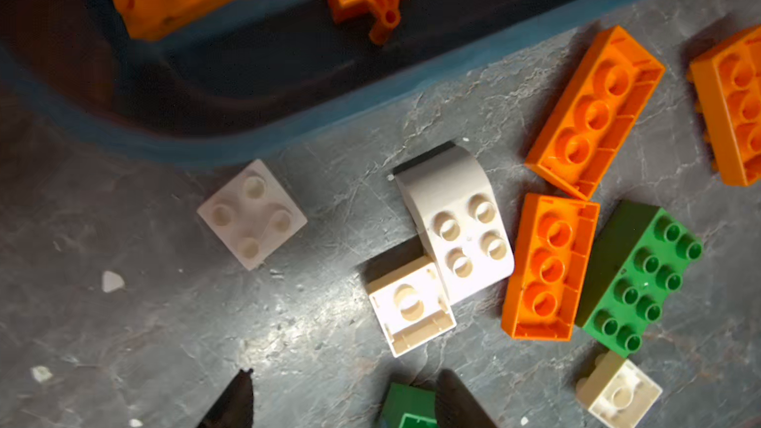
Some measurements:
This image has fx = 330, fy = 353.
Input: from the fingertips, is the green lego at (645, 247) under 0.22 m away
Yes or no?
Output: yes
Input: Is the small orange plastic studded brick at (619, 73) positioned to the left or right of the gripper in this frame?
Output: right
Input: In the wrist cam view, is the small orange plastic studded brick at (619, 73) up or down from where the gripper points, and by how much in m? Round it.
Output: up: 0.07 m
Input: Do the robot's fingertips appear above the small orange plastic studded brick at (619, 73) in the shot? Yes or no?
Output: no
